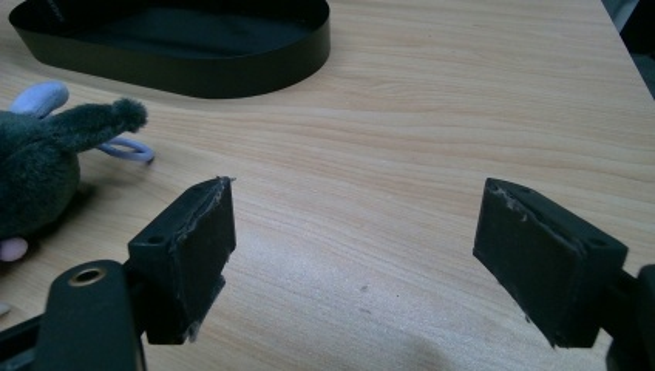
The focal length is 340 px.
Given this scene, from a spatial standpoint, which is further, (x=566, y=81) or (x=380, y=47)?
(x=380, y=47)

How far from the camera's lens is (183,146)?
20.2 cm

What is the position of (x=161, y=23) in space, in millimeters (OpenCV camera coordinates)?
(-168, -163, 338)

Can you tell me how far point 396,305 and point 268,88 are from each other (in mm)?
172

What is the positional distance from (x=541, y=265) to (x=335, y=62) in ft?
0.77

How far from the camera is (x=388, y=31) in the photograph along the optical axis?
31.2 centimetres

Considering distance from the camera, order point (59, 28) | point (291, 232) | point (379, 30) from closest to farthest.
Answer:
point (291, 232) < point (379, 30) < point (59, 28)

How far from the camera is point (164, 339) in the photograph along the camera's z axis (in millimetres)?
69

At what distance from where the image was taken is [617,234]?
0.484 feet

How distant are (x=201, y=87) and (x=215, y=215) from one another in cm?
17.5

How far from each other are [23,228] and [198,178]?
2.92 inches

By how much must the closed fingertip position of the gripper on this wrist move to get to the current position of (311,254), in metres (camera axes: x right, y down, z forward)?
(-0.016, 0.024, 0.034)

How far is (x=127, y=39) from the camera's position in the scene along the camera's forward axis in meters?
0.32

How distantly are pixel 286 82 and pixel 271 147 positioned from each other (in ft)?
0.23

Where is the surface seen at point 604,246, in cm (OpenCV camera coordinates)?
(5.1, 1.1, 6.1)

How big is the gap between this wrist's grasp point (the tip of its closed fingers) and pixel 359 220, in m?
0.05

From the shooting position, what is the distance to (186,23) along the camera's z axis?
13.17 inches

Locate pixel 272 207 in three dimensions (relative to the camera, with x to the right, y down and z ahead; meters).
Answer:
(-0.027, 0.011, 0.165)

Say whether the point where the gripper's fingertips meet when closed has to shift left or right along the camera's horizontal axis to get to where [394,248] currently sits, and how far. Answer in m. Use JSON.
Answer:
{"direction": "right", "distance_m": 0.021}

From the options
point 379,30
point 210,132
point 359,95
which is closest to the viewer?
point 210,132

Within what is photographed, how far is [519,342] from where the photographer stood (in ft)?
0.39

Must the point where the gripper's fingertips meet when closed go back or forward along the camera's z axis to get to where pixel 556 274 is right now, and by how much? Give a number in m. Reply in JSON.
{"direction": "back", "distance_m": 0.045}

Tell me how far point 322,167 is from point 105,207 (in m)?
0.11

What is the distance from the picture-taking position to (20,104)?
0.472 feet

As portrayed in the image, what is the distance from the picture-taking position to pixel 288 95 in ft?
0.78

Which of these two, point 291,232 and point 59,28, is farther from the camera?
point 59,28

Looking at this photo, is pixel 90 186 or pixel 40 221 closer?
pixel 40 221
